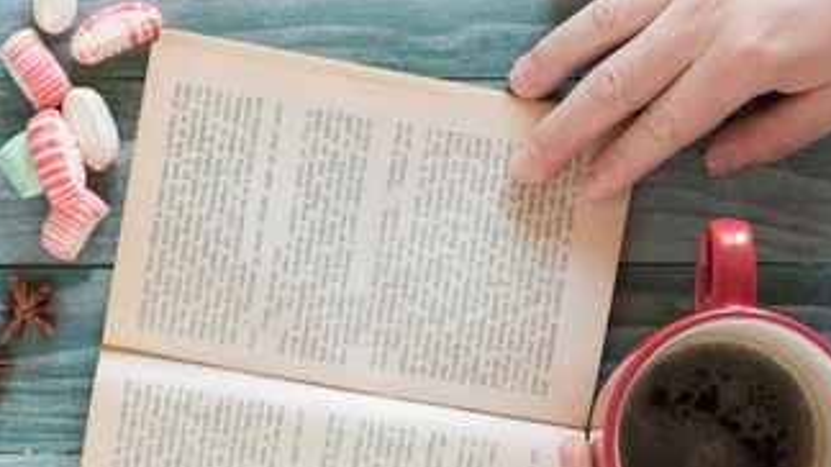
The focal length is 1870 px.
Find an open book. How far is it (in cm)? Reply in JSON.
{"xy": [334, 391], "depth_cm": 67.9}
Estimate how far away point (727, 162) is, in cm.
66.6
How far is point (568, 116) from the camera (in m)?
0.653
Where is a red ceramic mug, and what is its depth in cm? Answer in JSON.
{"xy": [793, 355], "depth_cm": 60.6}
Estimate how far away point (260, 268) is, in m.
0.675
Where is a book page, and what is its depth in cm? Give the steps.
Pixel: (357, 237)
Edges: (137, 165), (604, 314)
Apparent span = sqrt((604 - 137)^2 + (314 - 165)^2) = 490 px
Real span: about 17.7 cm
Distance from the camera = focal length * real span / apparent span = 1870 * 17.7 / 490 = 67.5 cm
